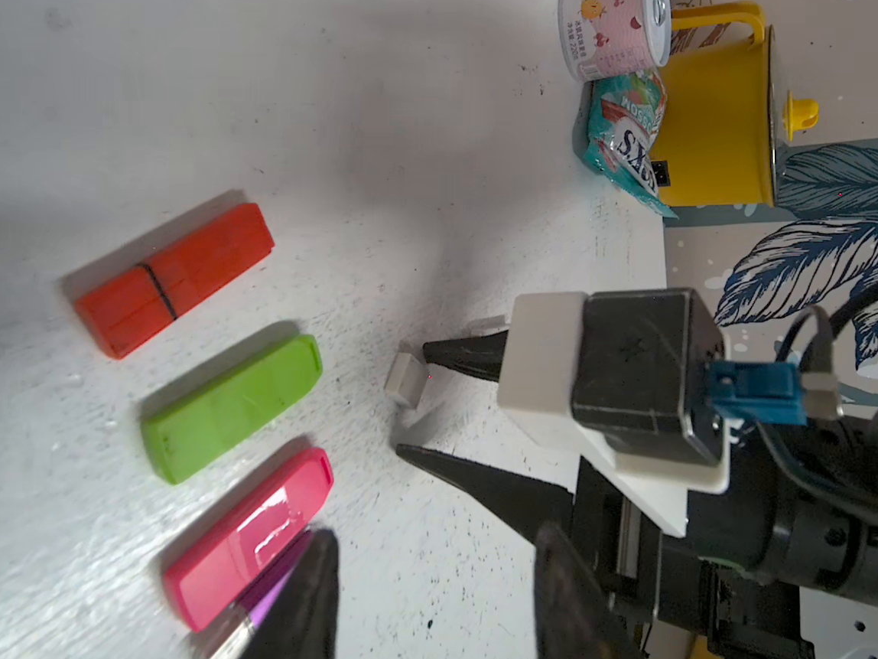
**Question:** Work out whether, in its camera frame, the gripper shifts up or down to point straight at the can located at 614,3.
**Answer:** It's up.

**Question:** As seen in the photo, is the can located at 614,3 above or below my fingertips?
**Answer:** The can located at 614,3 appears above the fingertips in the photo.

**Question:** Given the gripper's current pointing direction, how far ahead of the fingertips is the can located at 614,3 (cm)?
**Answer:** 33.5 cm or so.

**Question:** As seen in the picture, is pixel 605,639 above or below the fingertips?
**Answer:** In the picture, pixel 605,639 is below the fingertips.

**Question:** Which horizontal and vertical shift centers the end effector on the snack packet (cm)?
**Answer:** Approximately 16.1 cm to the right and 0.4 cm up.

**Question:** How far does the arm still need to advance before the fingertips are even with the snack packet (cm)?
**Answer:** Around 37.1 cm forward.

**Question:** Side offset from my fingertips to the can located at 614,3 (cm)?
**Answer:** Just about 12.6 cm to the right.

